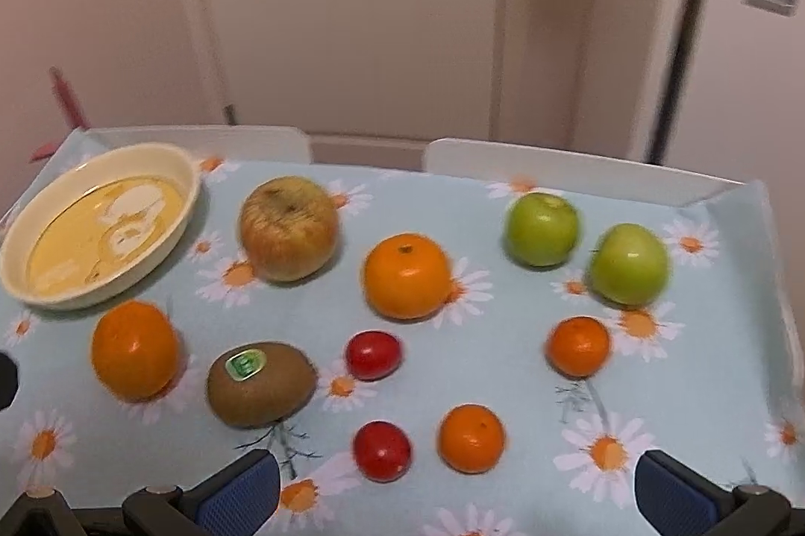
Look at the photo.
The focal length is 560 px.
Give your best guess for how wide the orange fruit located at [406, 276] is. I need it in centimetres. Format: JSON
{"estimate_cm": 5.6}

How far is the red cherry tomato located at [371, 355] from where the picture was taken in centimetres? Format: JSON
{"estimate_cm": 31.9}

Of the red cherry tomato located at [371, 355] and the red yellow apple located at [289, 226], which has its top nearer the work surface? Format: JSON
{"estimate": "red cherry tomato"}

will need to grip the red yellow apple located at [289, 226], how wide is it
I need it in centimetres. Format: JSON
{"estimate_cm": 6.7}

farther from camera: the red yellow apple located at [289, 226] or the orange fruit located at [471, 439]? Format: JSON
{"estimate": "red yellow apple"}

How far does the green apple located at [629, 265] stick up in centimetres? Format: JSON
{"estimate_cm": 4.8}

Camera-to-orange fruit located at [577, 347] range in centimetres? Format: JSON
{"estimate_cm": 31.8}

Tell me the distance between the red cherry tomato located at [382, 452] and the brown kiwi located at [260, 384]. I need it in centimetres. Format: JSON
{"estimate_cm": 7.7}

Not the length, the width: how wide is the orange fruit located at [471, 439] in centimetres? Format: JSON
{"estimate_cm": 3.5}

